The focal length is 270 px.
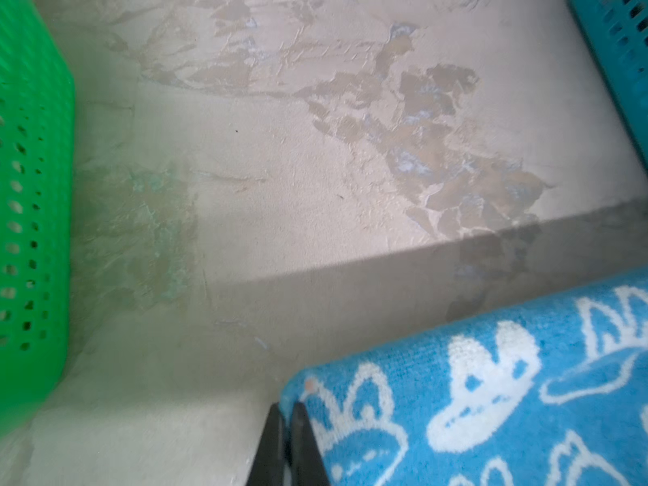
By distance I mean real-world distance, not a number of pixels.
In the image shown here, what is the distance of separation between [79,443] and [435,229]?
221mm

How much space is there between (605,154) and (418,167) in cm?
13.7

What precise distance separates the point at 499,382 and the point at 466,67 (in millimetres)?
197

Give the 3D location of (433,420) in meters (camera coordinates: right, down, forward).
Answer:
(0.045, 0.070, 0.123)

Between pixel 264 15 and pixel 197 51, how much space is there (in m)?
0.056

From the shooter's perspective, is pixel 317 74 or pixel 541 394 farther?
pixel 317 74

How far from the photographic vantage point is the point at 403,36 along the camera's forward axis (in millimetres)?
207

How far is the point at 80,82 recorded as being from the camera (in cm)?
15.4

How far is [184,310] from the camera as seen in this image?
14.2cm

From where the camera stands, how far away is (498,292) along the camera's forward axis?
18.0 cm

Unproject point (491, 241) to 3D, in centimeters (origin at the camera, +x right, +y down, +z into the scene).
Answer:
(10.3, -0.1, 18.6)

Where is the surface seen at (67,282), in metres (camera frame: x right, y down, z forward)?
(-0.131, 0.019, 0.124)

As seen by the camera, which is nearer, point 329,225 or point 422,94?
point 329,225

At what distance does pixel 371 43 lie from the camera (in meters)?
0.201

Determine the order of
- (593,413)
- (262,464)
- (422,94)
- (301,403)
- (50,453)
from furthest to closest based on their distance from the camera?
(422,94), (593,413), (50,453), (301,403), (262,464)

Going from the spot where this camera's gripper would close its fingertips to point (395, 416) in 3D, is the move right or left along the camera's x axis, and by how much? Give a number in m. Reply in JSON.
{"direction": "right", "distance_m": 0.041}

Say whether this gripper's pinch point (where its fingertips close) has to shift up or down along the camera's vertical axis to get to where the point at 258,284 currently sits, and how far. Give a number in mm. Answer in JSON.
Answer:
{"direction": "up", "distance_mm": 26}

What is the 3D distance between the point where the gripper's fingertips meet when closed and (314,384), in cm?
1.3

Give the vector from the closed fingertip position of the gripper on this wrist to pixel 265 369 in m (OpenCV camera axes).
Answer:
(-0.018, 0.015, 0.050)

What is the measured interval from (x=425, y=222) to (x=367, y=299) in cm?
5.9

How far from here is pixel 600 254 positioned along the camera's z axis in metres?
0.198

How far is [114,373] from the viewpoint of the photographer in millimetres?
129

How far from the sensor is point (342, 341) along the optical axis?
0.510 ft

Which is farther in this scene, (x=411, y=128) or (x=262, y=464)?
(x=411, y=128)

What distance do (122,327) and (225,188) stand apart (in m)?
0.091

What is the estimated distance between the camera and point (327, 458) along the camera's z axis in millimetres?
103

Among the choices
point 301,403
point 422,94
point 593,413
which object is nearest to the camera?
point 301,403
